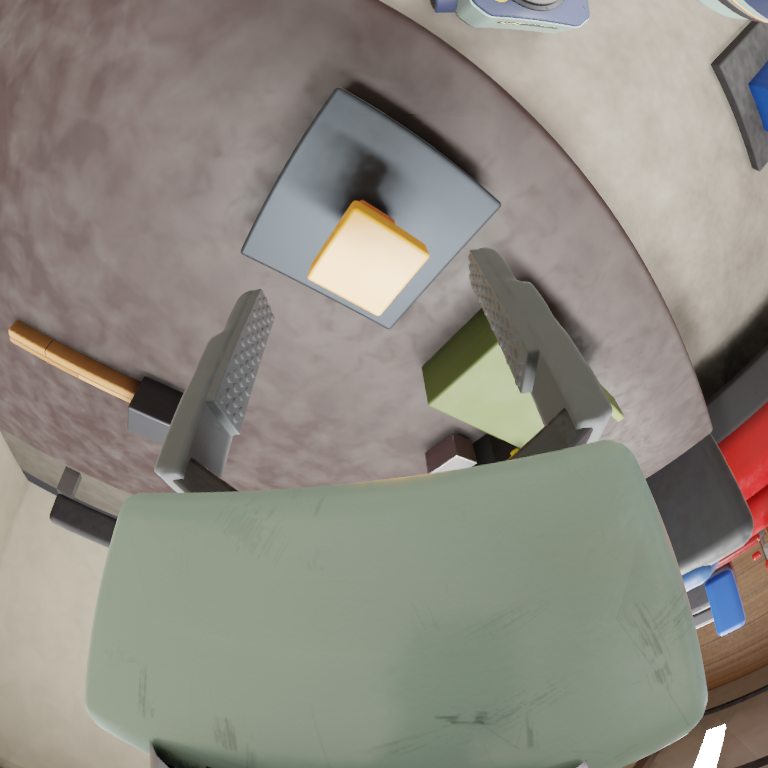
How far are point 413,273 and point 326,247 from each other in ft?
0.144

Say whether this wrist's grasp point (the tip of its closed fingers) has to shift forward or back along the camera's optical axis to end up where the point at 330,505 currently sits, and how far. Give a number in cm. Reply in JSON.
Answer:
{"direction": "back", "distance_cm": 8.7}

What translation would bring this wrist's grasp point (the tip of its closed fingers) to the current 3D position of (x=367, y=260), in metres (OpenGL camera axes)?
(-0.001, 0.019, -0.027)

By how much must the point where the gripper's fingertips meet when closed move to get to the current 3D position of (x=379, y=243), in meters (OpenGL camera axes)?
(0.005, 0.026, -0.021)

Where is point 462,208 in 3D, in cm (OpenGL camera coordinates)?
(5.1, 11.4, -20.0)

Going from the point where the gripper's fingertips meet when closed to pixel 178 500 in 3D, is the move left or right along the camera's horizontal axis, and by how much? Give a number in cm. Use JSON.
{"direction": "left", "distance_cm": 2.6}

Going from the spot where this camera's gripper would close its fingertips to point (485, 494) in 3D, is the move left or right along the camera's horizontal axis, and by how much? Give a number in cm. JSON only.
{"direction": "right", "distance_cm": 1.9}

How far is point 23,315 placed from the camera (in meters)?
0.258

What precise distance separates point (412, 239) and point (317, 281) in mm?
51

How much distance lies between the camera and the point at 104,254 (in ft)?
0.768

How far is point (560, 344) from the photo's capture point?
7.6cm

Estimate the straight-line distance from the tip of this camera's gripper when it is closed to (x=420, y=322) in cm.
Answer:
19.6

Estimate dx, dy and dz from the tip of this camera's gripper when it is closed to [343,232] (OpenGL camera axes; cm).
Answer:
(-1.1, 2.9, -1.6)

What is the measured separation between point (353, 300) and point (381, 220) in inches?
1.72

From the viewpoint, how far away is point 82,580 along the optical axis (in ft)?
8.302

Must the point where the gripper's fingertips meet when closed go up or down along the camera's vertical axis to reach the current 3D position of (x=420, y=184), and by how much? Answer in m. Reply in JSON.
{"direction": "up", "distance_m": 0.084}

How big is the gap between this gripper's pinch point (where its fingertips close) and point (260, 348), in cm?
4.7

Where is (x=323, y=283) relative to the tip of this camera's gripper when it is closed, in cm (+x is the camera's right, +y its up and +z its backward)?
(-2.3, 1.0, -3.4)

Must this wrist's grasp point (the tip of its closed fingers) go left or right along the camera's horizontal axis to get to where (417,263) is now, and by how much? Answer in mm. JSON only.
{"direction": "right", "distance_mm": 23}

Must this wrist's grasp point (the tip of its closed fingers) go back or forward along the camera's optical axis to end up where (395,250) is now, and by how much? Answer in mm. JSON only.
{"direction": "forward", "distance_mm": 23}
